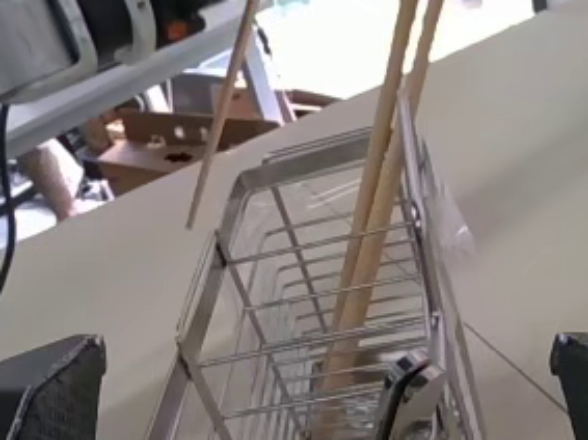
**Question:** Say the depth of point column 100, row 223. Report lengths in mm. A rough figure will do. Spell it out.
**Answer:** seven hundred twenty-nine millimetres

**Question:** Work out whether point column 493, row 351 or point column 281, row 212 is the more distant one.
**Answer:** point column 493, row 351

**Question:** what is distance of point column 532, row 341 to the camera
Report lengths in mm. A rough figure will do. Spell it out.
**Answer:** four hundred forty-one millimetres

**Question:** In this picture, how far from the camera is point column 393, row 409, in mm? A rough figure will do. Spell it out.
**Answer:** one hundred eighty-five millimetres

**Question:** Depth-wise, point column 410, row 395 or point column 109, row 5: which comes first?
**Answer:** point column 410, row 395

